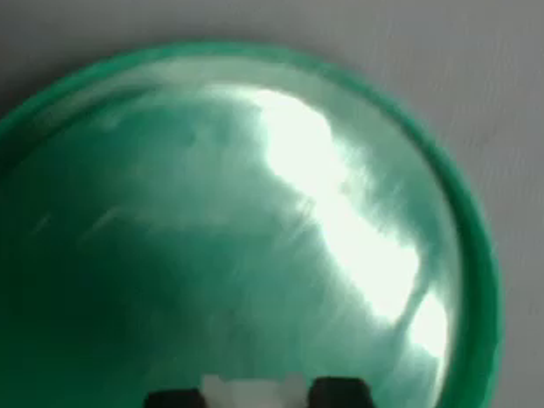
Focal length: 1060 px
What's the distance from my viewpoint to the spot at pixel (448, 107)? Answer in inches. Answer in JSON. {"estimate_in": 6.0}
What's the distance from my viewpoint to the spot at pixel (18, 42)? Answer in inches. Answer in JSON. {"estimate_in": 5.5}
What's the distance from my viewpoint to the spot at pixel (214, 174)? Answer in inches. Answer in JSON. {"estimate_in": 5.8}
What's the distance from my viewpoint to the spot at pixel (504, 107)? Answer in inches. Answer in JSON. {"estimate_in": 6.0}
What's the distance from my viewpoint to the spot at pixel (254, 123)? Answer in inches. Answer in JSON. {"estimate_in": 5.8}
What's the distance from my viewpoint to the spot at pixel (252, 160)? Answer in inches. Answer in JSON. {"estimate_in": 5.8}
